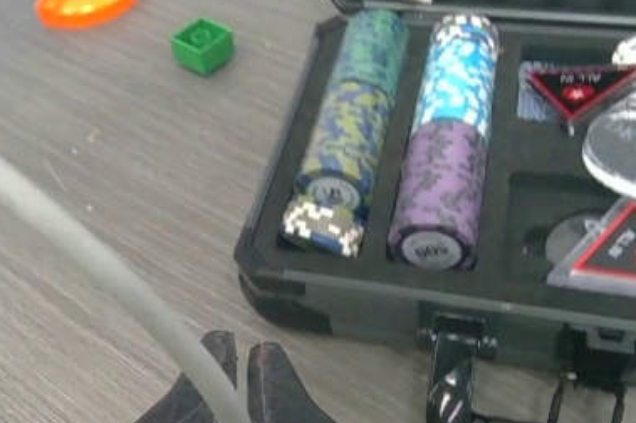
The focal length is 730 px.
How wide is the green block at pixel 200,46 from the gripper's point of view, in centimeters? Return JSON.
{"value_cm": 4.3}
